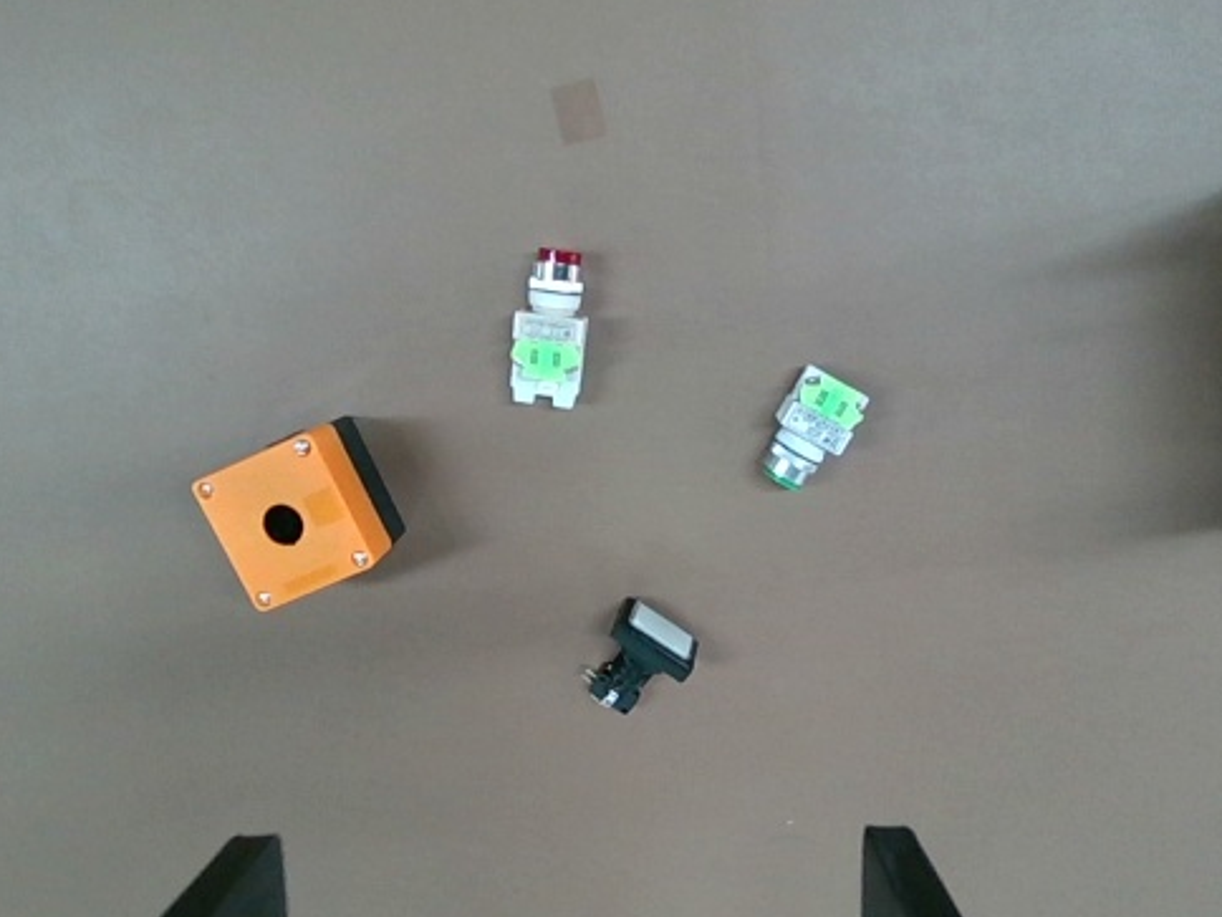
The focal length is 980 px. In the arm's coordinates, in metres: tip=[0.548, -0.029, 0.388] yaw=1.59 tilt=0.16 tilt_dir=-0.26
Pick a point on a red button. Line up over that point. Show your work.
Red button: at (551, 334)
Going straight down, the gripper lands at: (653, 427)
Offset right in the picture ≈ -0.053 m
Offset up in the picture ≈ 0.054 m
Picture right, in the arm's axes = (cos(yaw), sin(yaw)) = (cos(1.59), sin(1.59)) = (-0.019, 1.000)
Picture up, in the arm's axes = (-sin(yaw), cos(yaw)) = (-1.000, -0.019)
Move = offset right × picture right + offset up × picture up = -0.053 × (-0.019, 1.000) + 0.054 × (-1.000, -0.019) = (-0.053, -0.054) m
Target = tip + move = (0.548, -0.029) + (-0.053, -0.054) = (0.495, -0.083) m
Length of the move = √((-0.053)² + (-0.054)²) = 0.076 m
Lined up to begin with (within 0.02 m)? 0.076 ≥ 0.02, so no
